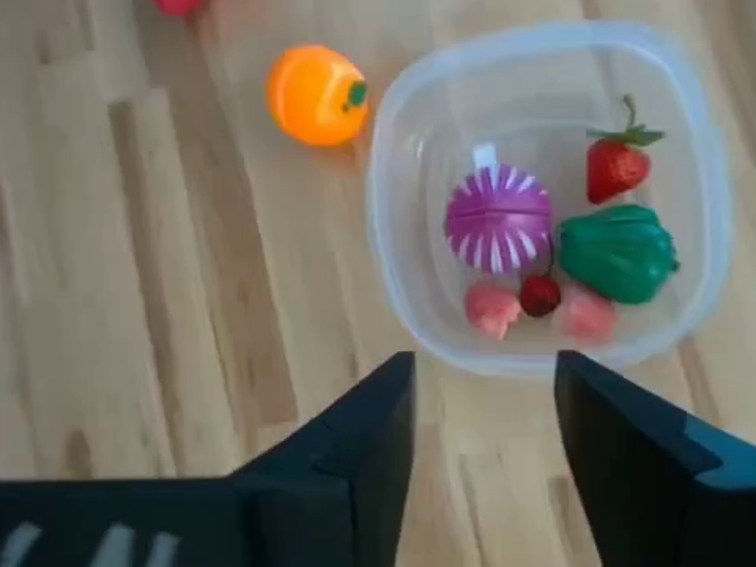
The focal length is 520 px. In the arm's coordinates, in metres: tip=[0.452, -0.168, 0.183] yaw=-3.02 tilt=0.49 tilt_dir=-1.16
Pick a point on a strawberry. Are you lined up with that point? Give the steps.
Strawberry: pixel (616, 163)
Spot straight below the gripper: (515, 355)
Error right in the image ≈ 0.052 m
Error up in the image ≈ 0.096 m
Image right, in the arm's axes = (cos(yaw), sin(yaw)) = (cos(-3.02), sin(-3.02)) = (-0.993, -0.121)
Image up, in the arm's axes = (-sin(yaw), cos(yaw)) = (0.121, -0.993)
Move = error right × image right + error up × image up = 0.052 × (-0.993, -0.121) + 0.096 × (0.121, -0.993) = (-0.040, -0.102) m
Target = tip + move = (0.452, -0.168) + (-0.040, -0.102) = (0.412, -0.270) m
Length of the move = √((-0.040)² + (-0.102)²) = 0.110 m
Lined up (within 0.02 m)? 0.110 ≥ 0.02, so no
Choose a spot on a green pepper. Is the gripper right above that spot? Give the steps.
Green pepper: pixel (619, 252)
Spot straight below the gripper: (515, 355)
Error right in the image ≈ 0.052 m
Error up in the image ≈ 0.051 m
Image right, in the arm's axes = (cos(yaw), sin(yaw)) = (cos(-3.02), sin(-3.02)) = (-0.993, -0.121)
Image up, in the arm's axes = (-sin(yaw), cos(yaw)) = (0.121, -0.993)
Move = error right × image right + error up × image up = 0.052 × (-0.993, -0.121) + 0.051 × (0.121, -0.993) = (-0.045, -0.057) m
Target = tip + move = (0.452, -0.168) + (-0.045, -0.057) = (0.407, -0.225) m
Length of the move = √((-0.045)² + (-0.057)²) = 0.073 m
Lined up (within 0.02 m)? 0.073 ≥ 0.02, so no
